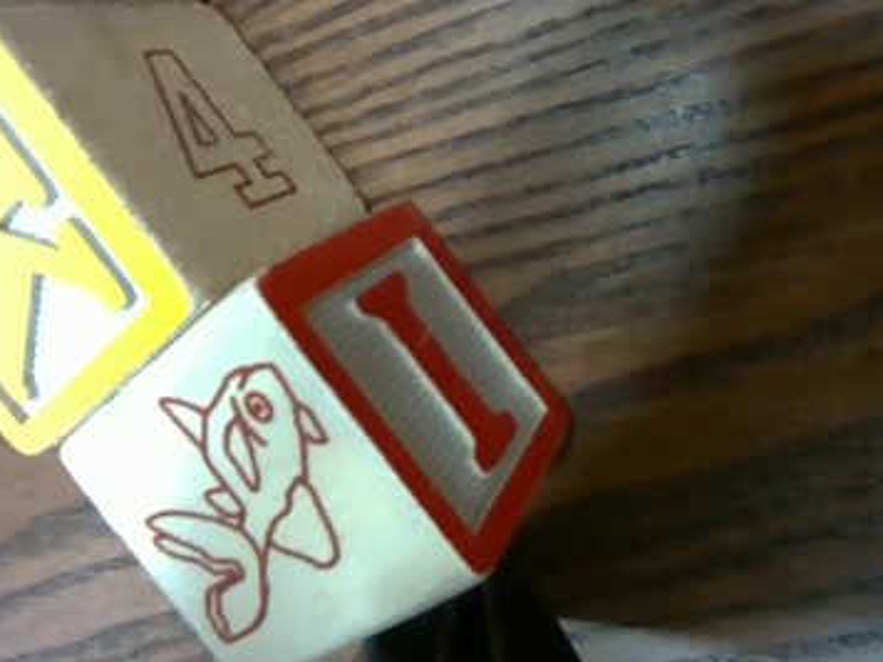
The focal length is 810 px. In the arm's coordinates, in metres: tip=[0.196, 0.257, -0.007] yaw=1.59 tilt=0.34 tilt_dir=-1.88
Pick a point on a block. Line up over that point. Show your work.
Block: at (308, 464)
Spot straight below the gripper: (476, 553)
Gap right in the picture ≈ -0.005 m
Gap up in the picture ≈ 0.028 m
Picture right, in the arm's axes = (cos(yaw), sin(yaw)) = (cos(1.59), sin(1.59)) = (-0.019, 1.000)
Picture up, in the arm's axes = (-sin(yaw), cos(yaw)) = (-1.000, -0.019)
Move = gap right * picture right + gap up * picture up = -0.005 * (-0.019, 1.000) + 0.028 * (-1.000, -0.019) = (-0.028, -0.006) m
New position = tip + move = (0.196, 0.257) + (-0.028, -0.006) = (0.168, 0.251) m
Length of the move = sqrt((-0.028)^2 + (-0.006)^2) = 0.029 m
Lined up to begin with (within 0.02 m)? 0.029 >= 0.02, so no
